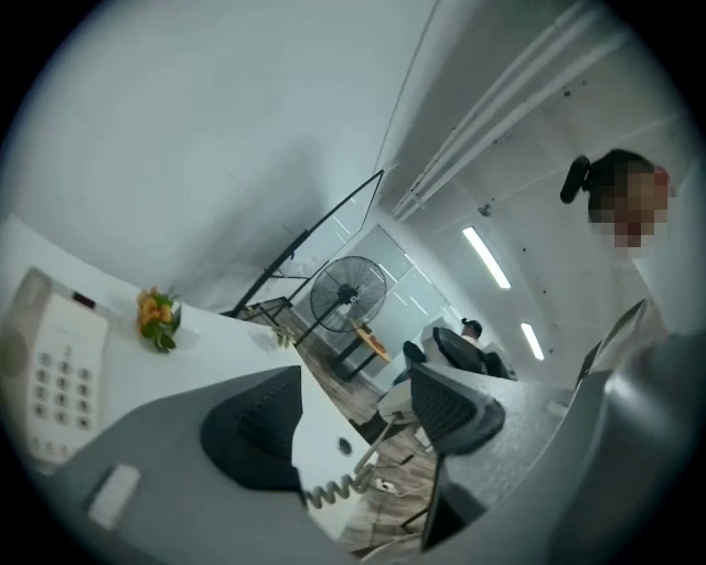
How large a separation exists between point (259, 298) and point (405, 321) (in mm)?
2528

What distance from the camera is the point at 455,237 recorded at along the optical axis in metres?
3.05

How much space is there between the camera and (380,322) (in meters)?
3.07

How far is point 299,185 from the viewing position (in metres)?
0.90

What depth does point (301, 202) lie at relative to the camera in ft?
3.53

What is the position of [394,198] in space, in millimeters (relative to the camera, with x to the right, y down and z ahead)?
(776, -1711, 3010)

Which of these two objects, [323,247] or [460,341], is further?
[323,247]

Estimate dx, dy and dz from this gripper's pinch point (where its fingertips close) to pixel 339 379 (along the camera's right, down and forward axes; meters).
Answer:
(-0.239, 1.343, 2.166)

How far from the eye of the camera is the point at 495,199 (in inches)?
76.28

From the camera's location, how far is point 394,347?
309.9 cm

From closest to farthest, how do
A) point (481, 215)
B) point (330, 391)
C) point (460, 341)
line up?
point (460, 341) < point (330, 391) < point (481, 215)

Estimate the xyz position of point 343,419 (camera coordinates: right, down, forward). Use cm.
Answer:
(-3.8, 45.4, 47.0)

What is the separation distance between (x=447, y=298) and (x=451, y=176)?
2.39 meters

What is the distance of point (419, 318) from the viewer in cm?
312.9

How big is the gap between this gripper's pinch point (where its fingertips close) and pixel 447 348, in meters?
0.12

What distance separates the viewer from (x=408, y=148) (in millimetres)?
1628

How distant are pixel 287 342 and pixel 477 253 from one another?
3.77 meters

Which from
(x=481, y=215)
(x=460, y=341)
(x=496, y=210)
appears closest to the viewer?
(x=460, y=341)

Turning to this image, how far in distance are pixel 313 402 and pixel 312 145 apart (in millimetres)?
1101

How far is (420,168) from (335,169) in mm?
2071

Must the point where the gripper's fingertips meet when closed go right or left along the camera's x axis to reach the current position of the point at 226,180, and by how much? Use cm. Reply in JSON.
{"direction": "left", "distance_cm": 50.6}

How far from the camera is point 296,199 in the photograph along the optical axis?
3.256ft

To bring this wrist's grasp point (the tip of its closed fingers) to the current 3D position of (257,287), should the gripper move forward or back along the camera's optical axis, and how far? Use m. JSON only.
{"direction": "forward", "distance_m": 0.684}

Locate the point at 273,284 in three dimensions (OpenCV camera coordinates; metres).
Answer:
(-0.977, -0.011, 1.875)

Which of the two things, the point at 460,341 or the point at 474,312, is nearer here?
the point at 460,341

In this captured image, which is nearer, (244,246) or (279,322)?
(244,246)

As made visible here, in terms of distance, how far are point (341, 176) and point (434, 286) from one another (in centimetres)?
273.0
